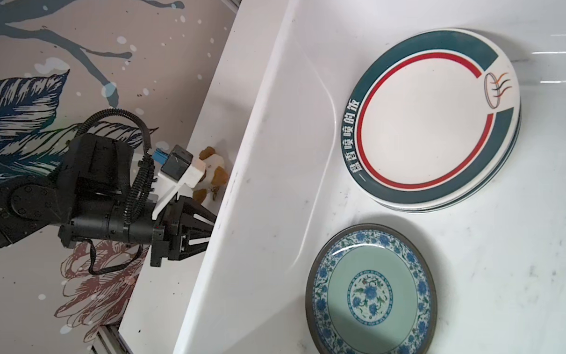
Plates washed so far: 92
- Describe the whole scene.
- A white basin-like surface holds a stack of white plates with green and red rims, along with a separate plate decorated with blue flowers. To the left, a black robotic arm with a gripper is visible beyond the white edge. Beneath the arm is a surface patterned with colourful leaves and branches.
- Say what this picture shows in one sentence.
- The picture shows plates lying in a white basin-like area, with a black robotic gripper off to the left.
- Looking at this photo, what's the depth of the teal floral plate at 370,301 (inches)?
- 12.7 in
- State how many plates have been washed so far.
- So far, 92 plates have been washed.
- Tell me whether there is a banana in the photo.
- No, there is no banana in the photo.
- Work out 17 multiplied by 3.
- It is 51.
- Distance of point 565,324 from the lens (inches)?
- 8.2 in
